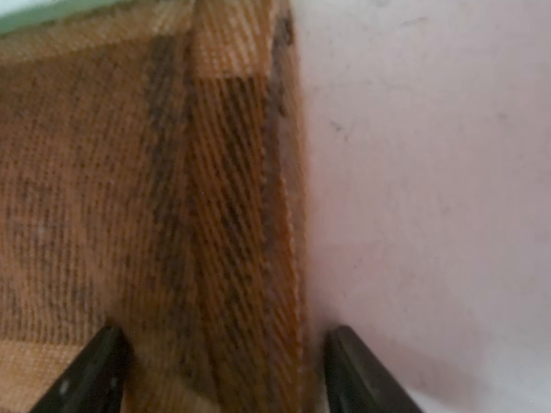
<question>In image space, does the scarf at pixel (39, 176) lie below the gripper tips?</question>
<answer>No.</answer>
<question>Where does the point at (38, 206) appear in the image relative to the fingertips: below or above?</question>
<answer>Above.</answer>
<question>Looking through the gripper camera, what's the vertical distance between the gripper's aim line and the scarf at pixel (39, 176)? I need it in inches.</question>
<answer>Up: 1.8 inches.</answer>
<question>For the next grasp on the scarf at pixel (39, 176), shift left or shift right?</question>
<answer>Left.</answer>
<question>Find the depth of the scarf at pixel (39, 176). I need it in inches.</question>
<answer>About 3.5 inches.</answer>
